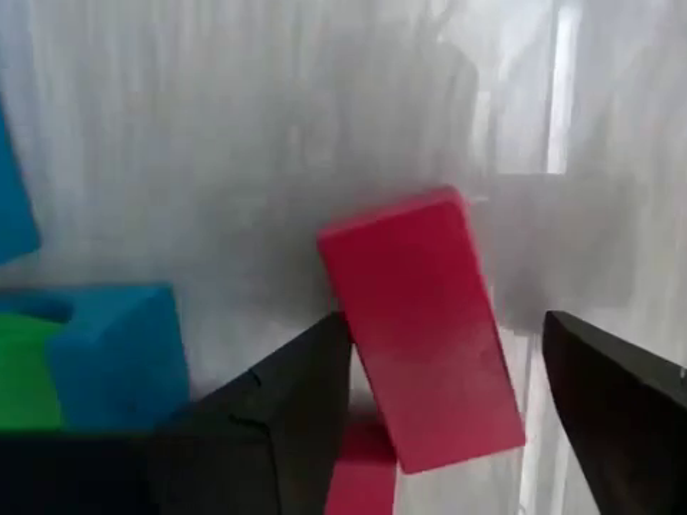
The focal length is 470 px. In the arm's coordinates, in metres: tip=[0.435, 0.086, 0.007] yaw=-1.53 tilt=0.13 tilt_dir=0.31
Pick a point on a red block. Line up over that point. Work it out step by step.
Red block: at (421, 329)
Spot straight below the gripper: (445, 337)
Error right in the image ~ -0.007 m
Error up in the image ~ 0.006 m
Image right, in the arm's axes = (cos(yaw), sin(yaw)) = (cos(-1.53), sin(-1.53)) = (0.041, -0.999)
Image up, in the arm's axes = (-sin(yaw), cos(yaw)) = (0.999, 0.041)
Move = error right * image right + error up * image up = -0.007 * (0.041, -0.999) + 0.006 * (0.999, 0.041) = (0.006, 0.007) m
Goal = tip + move = (0.435, 0.086) + (0.006, 0.007) = (0.441, 0.093) m
Distance to move = sqrt(0.006**2 + 0.007**2) = 0.009 m
Lined up before moving (within 0.02 m)? 0.009 < 0.02, so yes
